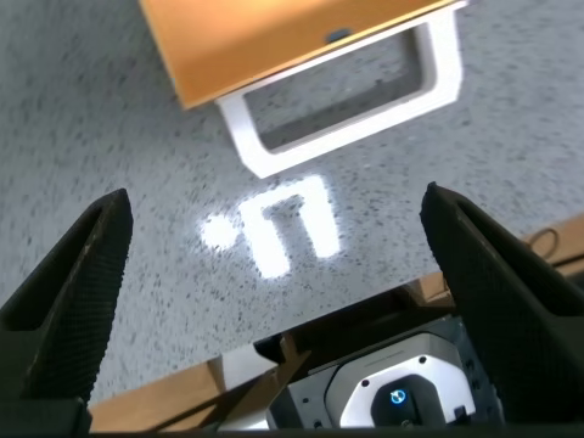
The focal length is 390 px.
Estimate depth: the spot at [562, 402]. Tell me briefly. It's about 7.1 cm away.
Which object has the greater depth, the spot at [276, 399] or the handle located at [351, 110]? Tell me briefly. The spot at [276, 399] sits farther back.
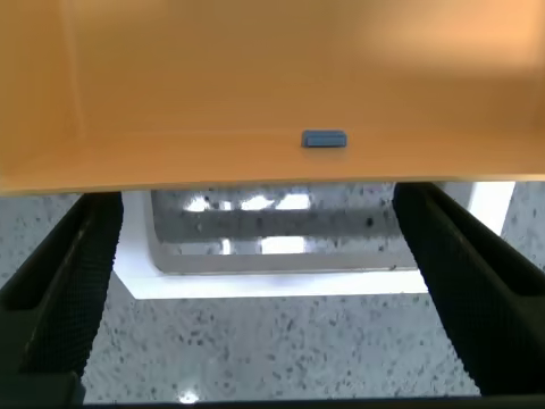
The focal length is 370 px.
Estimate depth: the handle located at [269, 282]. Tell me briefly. It's about 16.5 cm away.
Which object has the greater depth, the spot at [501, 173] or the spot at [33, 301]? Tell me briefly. The spot at [501, 173] sits farther back.
